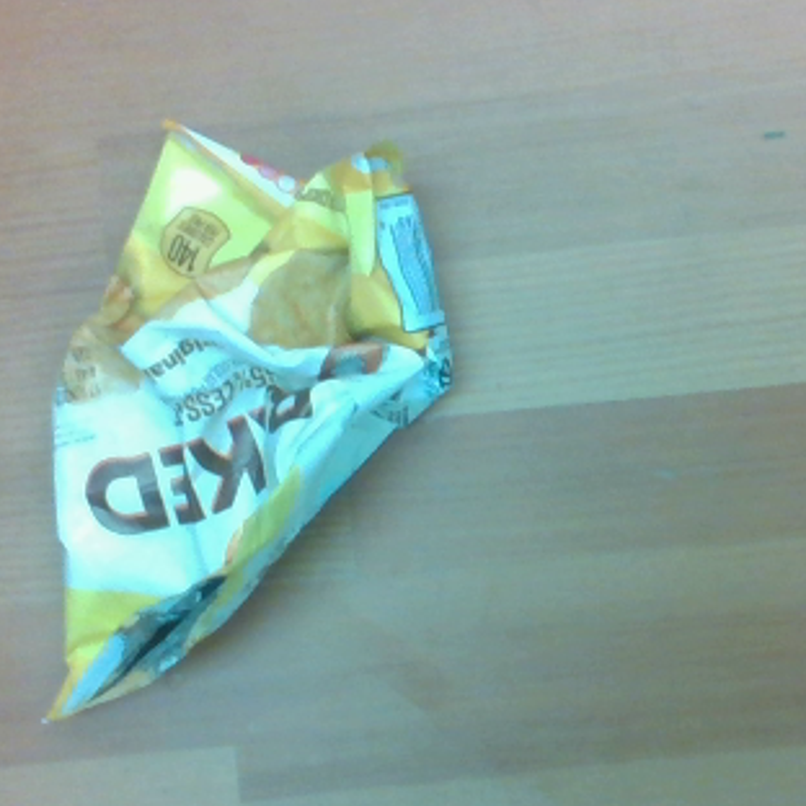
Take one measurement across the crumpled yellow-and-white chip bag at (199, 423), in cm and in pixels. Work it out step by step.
True span ≈ 9.2 cm
Edge pixels: (55, 421), (401, 427)
Span in the image = sqrt((401 - 55)^2 + (427 - 421)^2) = 346 px
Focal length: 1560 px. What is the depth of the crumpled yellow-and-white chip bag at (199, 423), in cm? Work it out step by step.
Distance from the camera = focal length * true span / span in the image = 1560 * 9.2 / 346 = 41.5 cm
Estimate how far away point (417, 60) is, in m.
0.440
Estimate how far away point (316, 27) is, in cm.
44.1
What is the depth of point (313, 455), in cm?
38.0
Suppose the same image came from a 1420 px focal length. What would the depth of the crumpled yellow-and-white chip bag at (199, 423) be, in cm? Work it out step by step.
Distance from the camera = focal length * true span / span in the image = 1420 * 9.2 / 346 = 37.8 cm
